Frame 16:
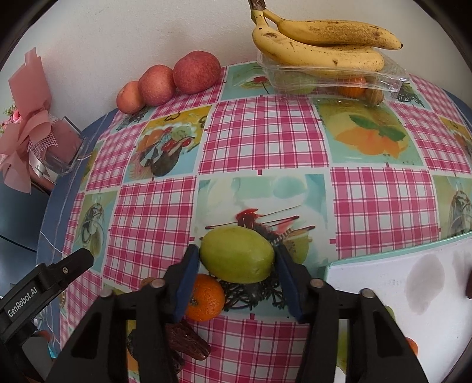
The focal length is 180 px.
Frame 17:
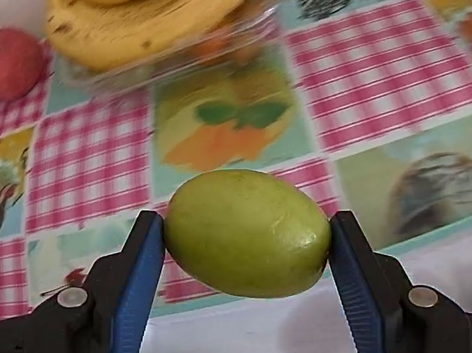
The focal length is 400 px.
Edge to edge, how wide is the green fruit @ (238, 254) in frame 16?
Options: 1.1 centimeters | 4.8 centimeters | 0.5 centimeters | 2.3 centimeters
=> 4.8 centimeters
